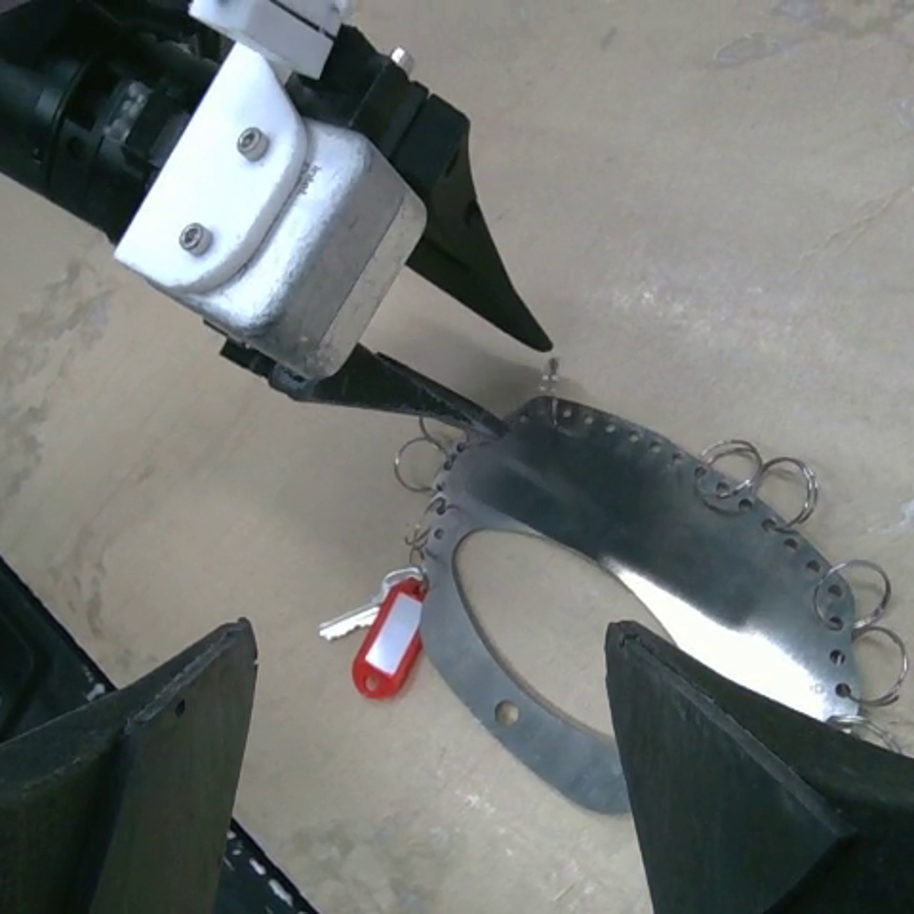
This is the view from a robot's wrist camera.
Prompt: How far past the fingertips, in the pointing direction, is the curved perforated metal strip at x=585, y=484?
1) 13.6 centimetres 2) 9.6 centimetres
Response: 1

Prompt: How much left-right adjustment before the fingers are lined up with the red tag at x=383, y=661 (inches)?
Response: Left: 0.7 inches.

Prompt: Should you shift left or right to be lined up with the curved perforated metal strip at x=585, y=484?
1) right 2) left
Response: 1

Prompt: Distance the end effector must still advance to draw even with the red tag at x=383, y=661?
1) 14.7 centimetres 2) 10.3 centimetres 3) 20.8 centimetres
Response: 2

